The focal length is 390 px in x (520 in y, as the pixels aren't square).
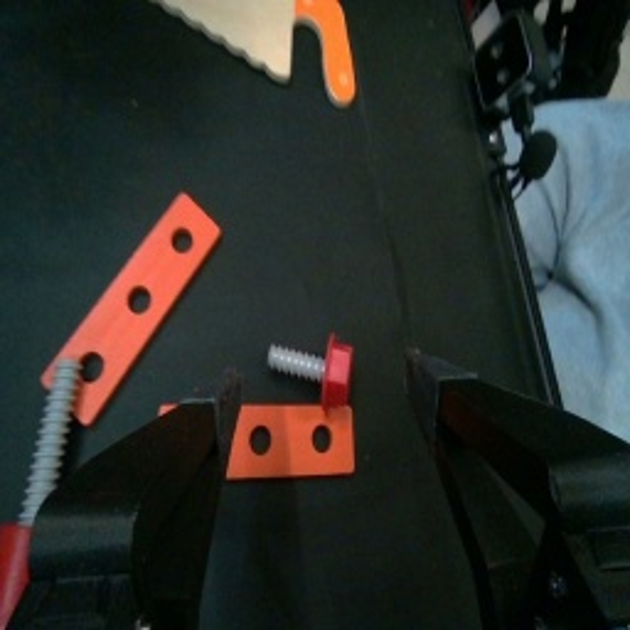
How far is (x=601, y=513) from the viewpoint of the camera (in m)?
0.071

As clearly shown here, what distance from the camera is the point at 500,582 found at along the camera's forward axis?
0.099 metres

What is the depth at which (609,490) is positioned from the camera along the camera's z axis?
0.072m

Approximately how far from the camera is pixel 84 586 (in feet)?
0.223
